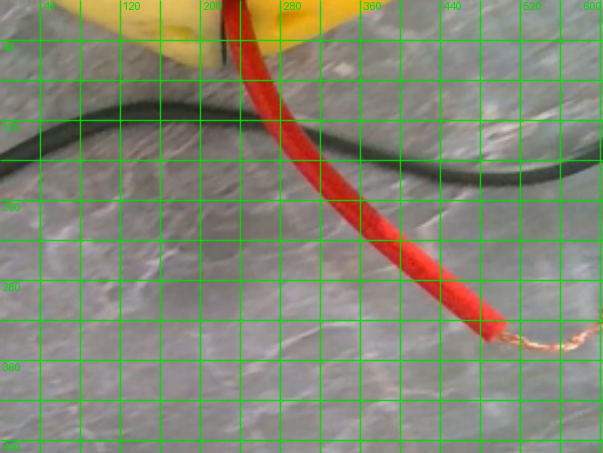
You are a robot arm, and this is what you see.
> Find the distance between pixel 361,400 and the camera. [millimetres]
101 mm.
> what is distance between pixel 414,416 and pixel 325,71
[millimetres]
56 mm.
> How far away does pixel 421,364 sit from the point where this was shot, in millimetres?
103 mm.
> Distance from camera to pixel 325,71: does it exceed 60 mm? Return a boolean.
True
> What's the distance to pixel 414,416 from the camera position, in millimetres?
102 mm.
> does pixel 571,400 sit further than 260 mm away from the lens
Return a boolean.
False
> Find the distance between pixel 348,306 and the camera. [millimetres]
101 mm.
